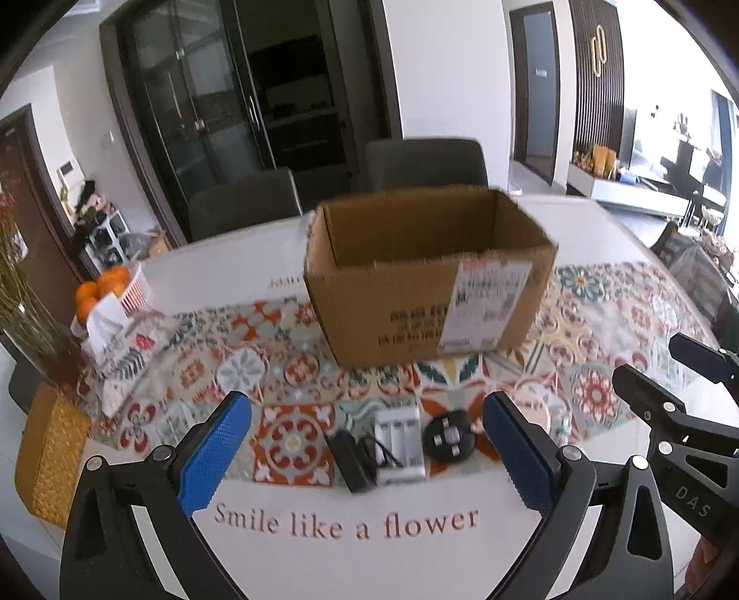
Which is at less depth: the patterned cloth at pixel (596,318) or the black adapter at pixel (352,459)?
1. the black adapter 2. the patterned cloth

1

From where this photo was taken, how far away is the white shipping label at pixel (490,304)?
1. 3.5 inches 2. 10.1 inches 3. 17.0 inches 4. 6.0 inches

2

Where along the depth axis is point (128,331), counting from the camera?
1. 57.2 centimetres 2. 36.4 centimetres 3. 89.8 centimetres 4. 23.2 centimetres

2

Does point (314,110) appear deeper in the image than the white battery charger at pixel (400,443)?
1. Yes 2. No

1

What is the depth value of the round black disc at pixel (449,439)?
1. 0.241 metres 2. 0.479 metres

1

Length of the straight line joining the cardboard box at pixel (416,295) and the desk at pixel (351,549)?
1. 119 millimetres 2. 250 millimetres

2

